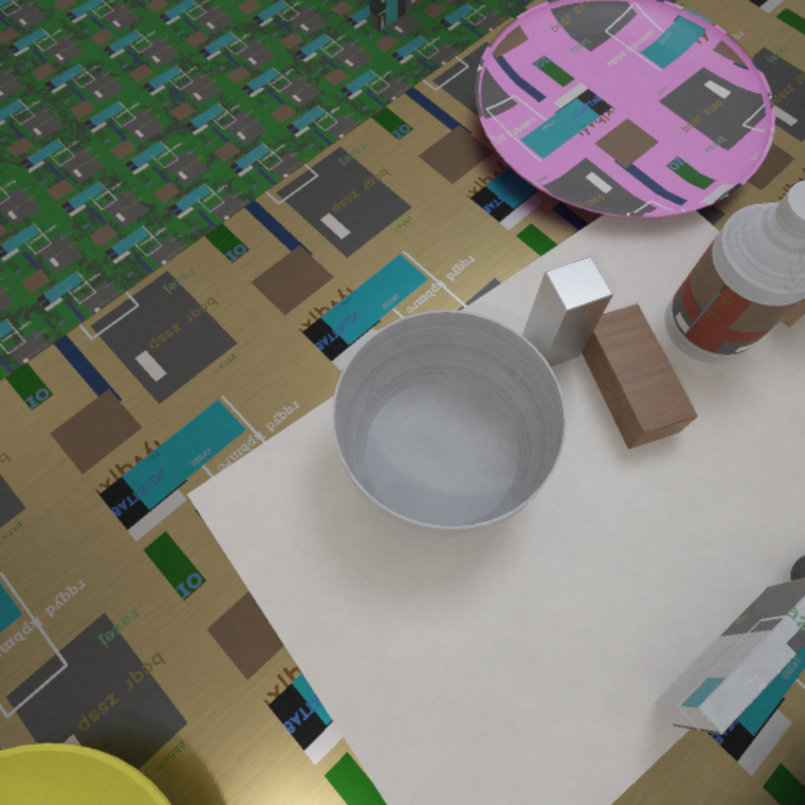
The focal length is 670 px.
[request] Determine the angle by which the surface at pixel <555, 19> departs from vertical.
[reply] about 66°
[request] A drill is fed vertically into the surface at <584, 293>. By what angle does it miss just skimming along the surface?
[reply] about 89°
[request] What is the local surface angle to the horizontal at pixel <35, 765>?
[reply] about 53°
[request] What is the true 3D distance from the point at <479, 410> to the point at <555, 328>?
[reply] about 0.08 meters
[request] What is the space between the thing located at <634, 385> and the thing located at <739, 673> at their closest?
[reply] about 0.11 meters
